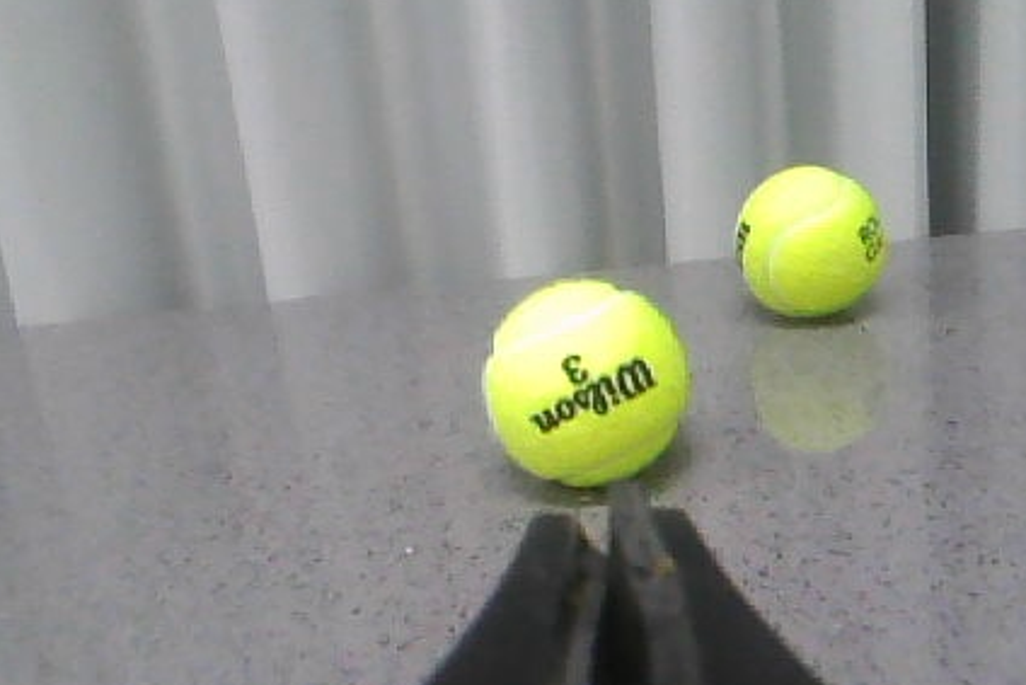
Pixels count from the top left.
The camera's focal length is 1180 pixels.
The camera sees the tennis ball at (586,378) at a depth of 0.370 meters.
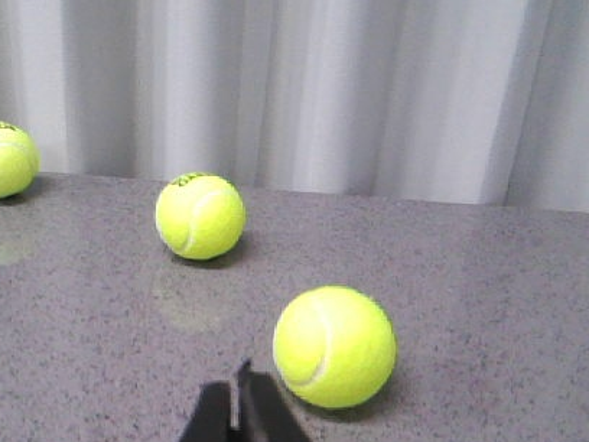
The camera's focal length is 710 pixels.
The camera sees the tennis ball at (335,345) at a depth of 0.370 meters.
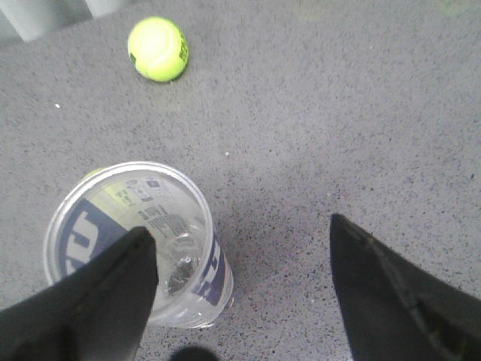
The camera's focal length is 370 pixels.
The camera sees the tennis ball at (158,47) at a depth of 0.408 meters.
